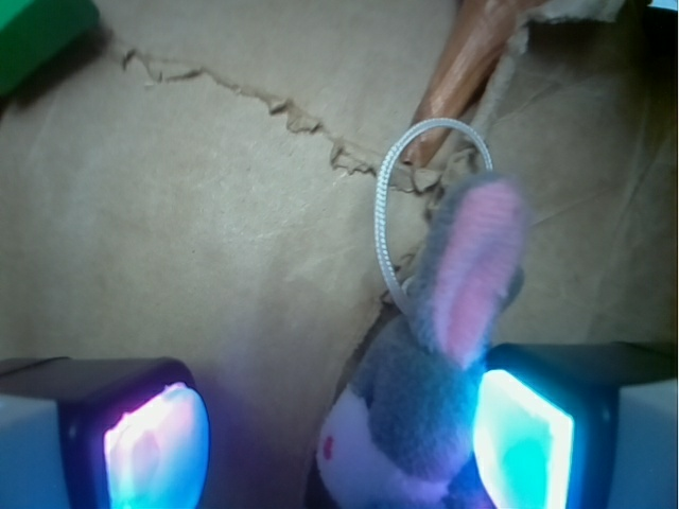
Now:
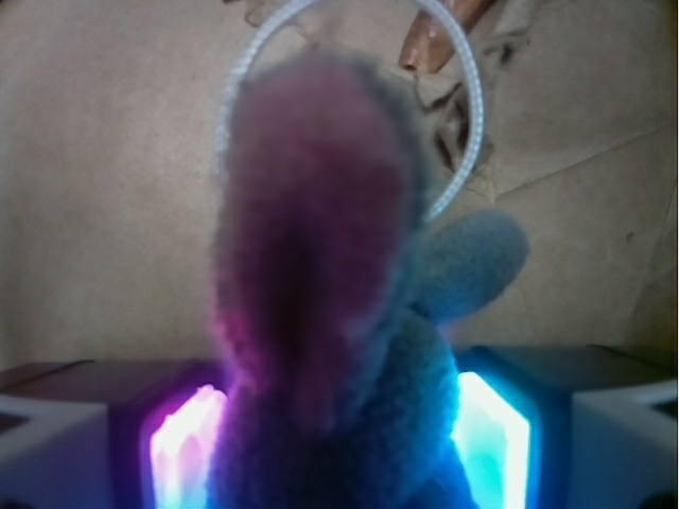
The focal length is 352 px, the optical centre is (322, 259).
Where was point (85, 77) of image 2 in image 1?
[166, 167]
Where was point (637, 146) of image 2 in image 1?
[579, 210]
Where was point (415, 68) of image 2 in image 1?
[411, 163]
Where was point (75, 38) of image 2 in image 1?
[157, 136]
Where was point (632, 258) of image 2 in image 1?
[582, 294]
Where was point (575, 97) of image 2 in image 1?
[529, 176]
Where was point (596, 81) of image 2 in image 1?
[545, 163]
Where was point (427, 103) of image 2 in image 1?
[421, 189]
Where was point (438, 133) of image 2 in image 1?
[429, 208]
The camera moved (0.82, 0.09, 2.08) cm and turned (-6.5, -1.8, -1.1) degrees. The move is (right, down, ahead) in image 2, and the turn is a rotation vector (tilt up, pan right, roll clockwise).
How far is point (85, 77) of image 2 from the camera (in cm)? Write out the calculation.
Same point in image 1: (166, 167)
Lens distortion: too large to triangulate
Depth ≈ 5.8 cm
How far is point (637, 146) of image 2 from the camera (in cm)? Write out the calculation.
Same point in image 1: (579, 210)
Lens distortion: too large to triangulate
Depth ≈ 6.3 cm
